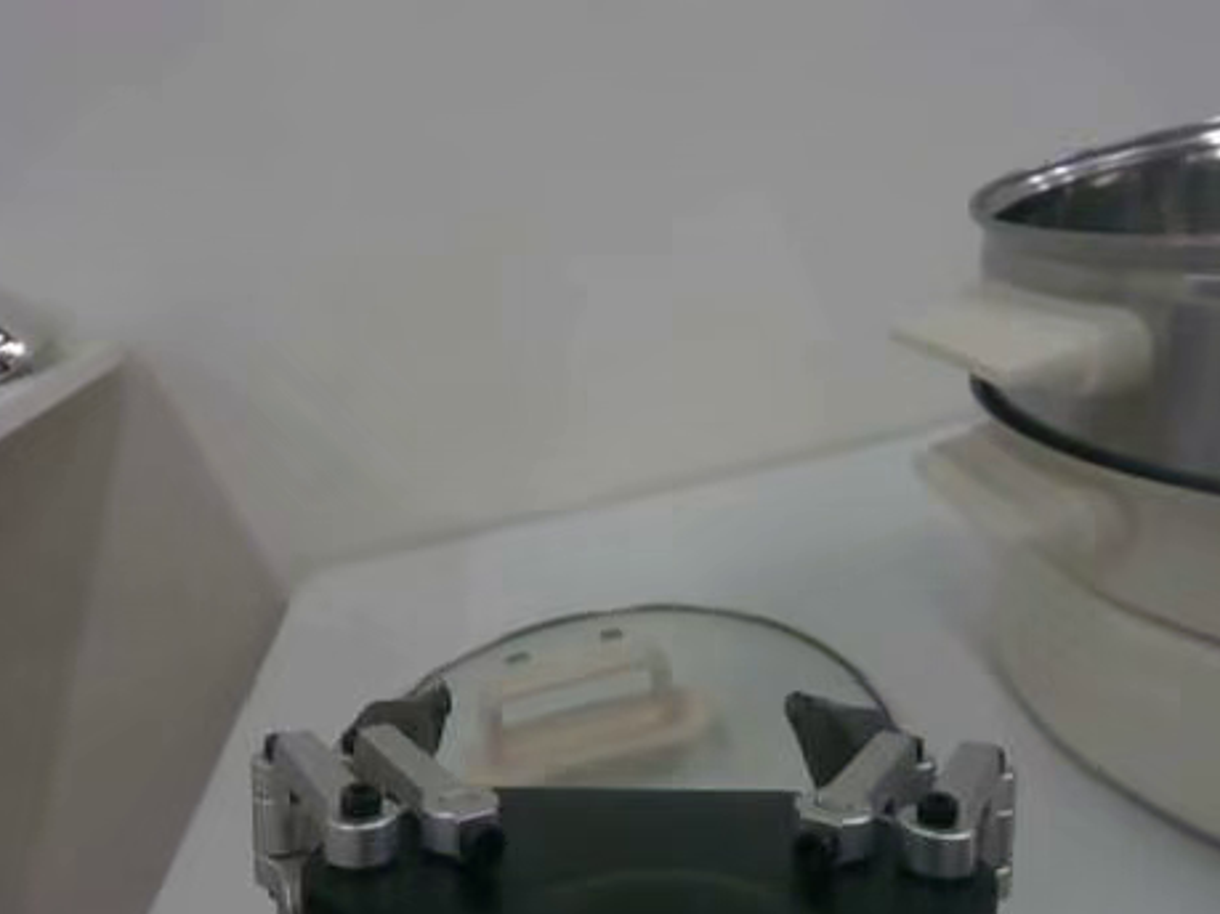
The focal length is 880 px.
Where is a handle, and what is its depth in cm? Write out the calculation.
Location: (1032, 341)
Endpoints: (917, 320), (1147, 363)
Apparent size = sqrt((1147 - 917)^2 + (363 - 320)^2) = 234 px
True size ≈ 7.4 cm
Distance = focal length * true size / apparent size = 880 * 7.4 / 234 = 27.8 cm
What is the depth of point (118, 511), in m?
0.65
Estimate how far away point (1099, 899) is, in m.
0.31
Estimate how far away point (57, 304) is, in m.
0.59
